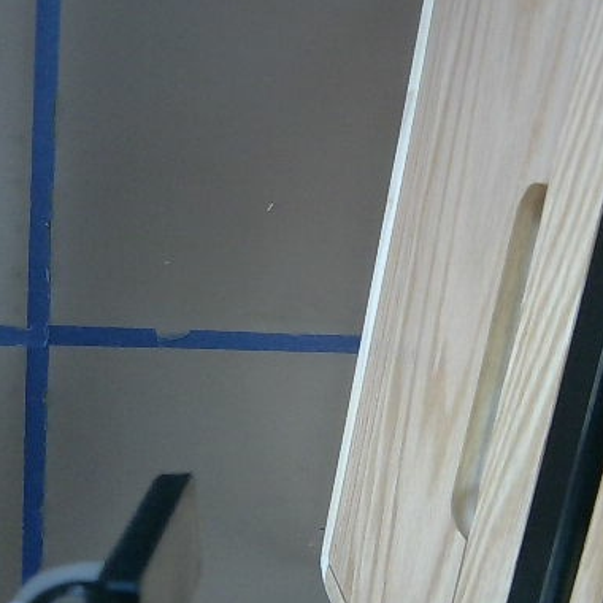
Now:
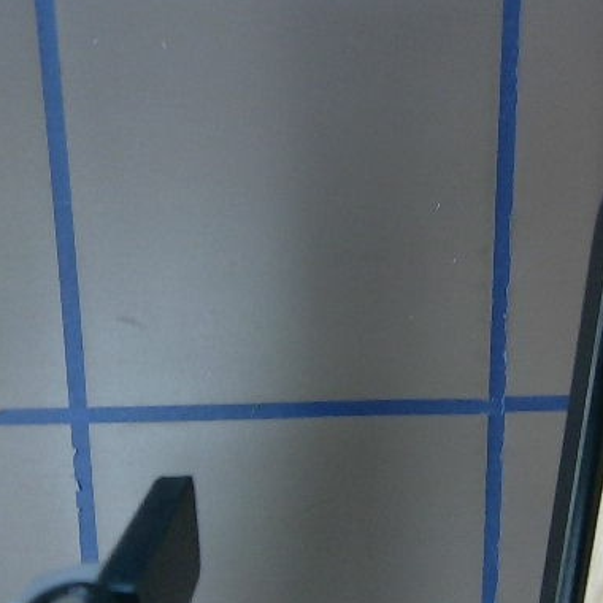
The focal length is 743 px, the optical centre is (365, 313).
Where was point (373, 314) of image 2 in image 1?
out of view
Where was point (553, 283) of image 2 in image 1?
[110, 190]
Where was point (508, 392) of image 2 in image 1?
[53, 320]
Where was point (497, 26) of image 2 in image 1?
out of view
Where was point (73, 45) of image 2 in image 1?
out of view
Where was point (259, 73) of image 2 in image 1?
out of view
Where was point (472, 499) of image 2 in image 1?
[8, 449]
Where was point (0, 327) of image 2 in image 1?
out of view
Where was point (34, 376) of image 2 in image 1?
out of view
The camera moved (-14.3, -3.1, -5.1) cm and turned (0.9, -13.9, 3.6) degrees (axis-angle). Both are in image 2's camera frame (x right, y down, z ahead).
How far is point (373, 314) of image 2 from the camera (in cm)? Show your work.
In image 1: out of view, so can't triangulate
Estimated depth ≈ 42.2 cm
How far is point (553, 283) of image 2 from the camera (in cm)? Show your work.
In image 1: (110, 190)
Lens distortion: small
Corrected for the turn = (110, 190) rotated by (-0.9, 13.9, -3.6) degrees = (293, 218)
Parallax in x = 293 − 553 = -260 px
Pixels from centre = 293 − 365 = -72 px
Depth = (focal length × move right − pixels from centre × move ahead) / parallax = (743 × (-14.3) − (-72) × (-5.1)) / (-260) = (-10624.9 − 367.2) / (-260) = -10992.1 / (-260) = 42.3 cm
